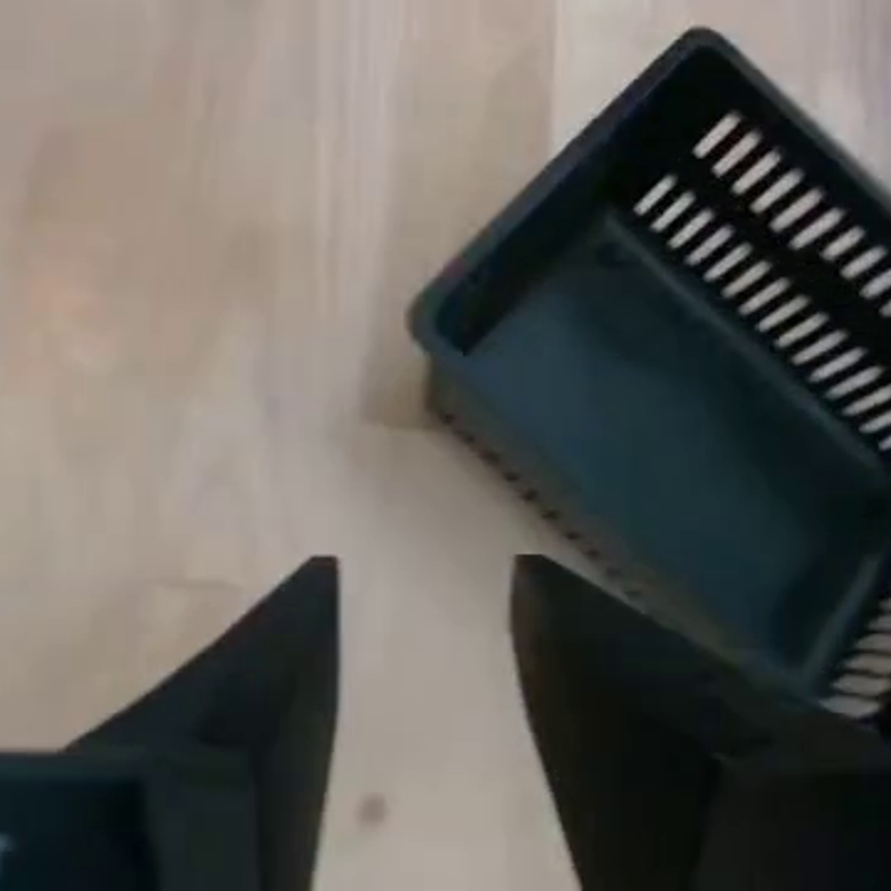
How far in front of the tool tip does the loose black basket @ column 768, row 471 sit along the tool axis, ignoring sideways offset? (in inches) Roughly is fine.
4 in from the fingertips.
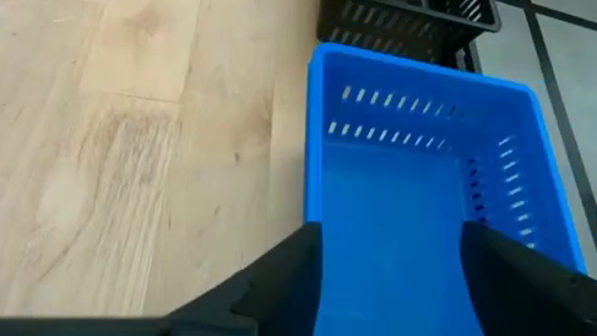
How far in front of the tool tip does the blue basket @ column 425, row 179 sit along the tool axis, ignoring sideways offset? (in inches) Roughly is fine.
4 in from the fingertips.
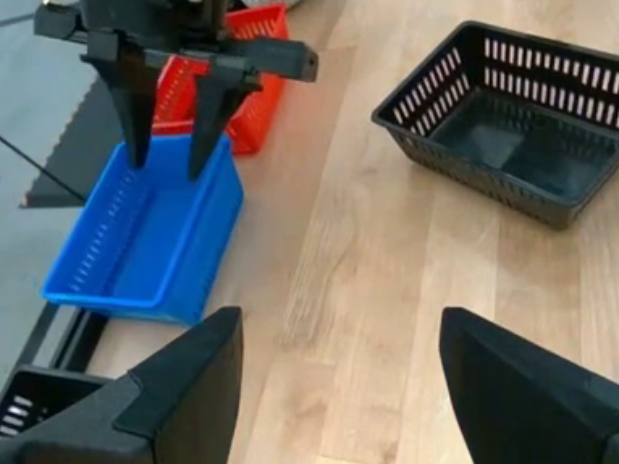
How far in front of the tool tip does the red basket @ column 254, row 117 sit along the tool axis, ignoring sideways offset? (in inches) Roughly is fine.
15 in from the fingertips.
